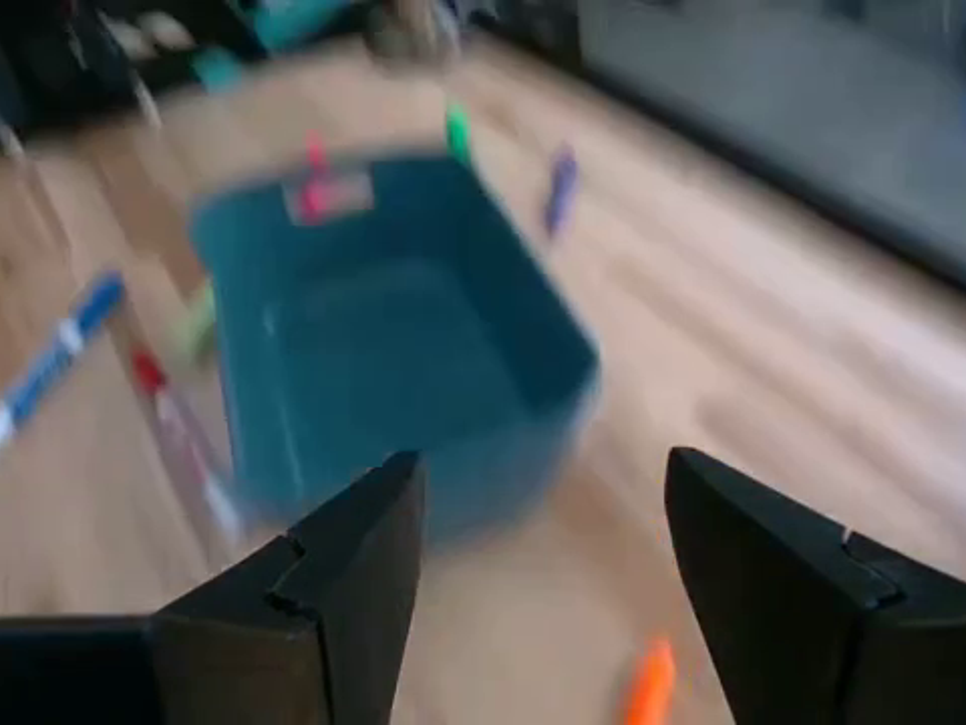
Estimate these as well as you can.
Moving at the same steady speed straight from the camera, which could the gripper reach first, the orange marker at pixel (655,673) or the purple marker at pixel (566,164)?
The orange marker.
Judging sizes from this photo as if everything were the same distance away, would you underestimate or overestimate the size of the purple marker at pixel (566,164) relative to the orange marker at pixel (655,673)?
Underestimate.
Would the orange marker at pixel (655,673) get closer to the centre if the camera's view shifted right?
Yes.
